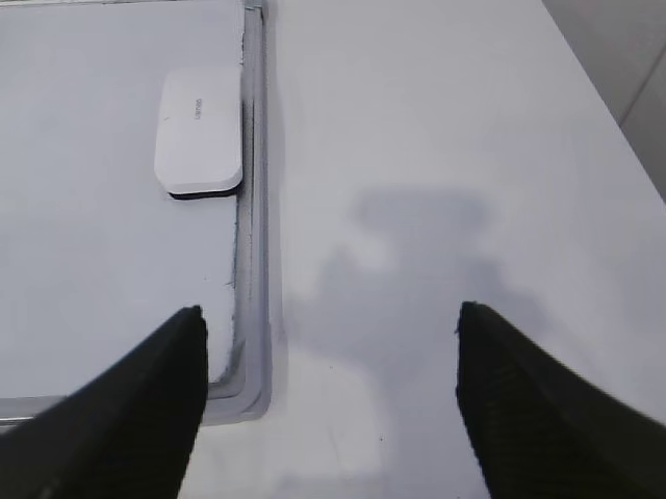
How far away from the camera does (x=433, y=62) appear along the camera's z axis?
49.1 centimetres

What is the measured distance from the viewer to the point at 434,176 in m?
0.405

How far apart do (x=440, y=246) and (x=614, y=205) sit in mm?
141

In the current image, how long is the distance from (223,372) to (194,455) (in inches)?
1.80

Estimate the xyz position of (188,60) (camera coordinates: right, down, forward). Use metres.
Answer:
(-0.137, -0.159, 0.480)

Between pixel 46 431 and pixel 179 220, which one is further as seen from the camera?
pixel 179 220

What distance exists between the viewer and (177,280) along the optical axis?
1.112ft

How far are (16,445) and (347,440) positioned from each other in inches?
9.61

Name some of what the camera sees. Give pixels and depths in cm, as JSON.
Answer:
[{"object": "blackboard", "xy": [254, 208], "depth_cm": 37.3}, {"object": "eraser", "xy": [201, 131], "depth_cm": 37.7}]

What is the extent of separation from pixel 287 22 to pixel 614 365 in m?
0.427

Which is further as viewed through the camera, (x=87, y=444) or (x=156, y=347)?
(x=156, y=347)

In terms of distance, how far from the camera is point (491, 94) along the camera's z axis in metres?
0.464

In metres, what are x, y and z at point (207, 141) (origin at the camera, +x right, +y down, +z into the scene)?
(-0.093, -0.065, 0.372)

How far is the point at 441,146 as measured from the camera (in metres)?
0.425

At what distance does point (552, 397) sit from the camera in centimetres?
8.0

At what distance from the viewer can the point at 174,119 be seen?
383 millimetres

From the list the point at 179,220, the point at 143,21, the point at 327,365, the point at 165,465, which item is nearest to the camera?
the point at 165,465

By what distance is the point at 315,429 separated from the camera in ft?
0.957
